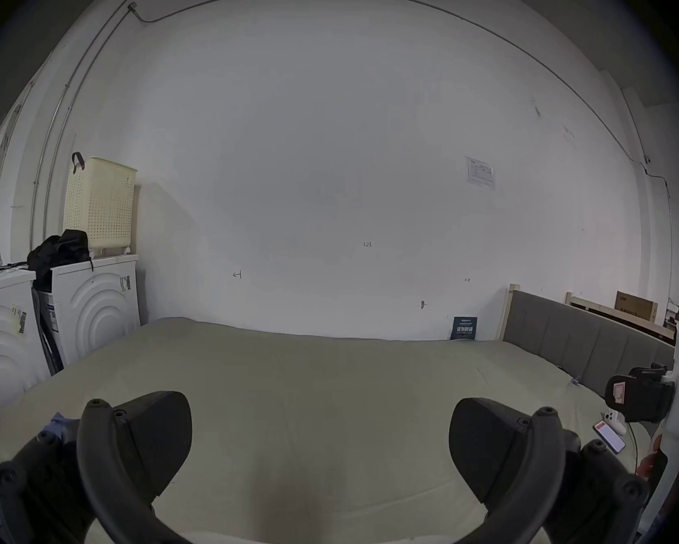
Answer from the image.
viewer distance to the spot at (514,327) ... 1074 mm.
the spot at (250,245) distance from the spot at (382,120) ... 961 mm.
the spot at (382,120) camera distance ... 1075 mm.
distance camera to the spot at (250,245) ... 1087 mm.
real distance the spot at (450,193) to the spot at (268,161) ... 968 mm.
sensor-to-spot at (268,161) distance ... 1049 mm.
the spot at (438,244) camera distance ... 1169 mm.
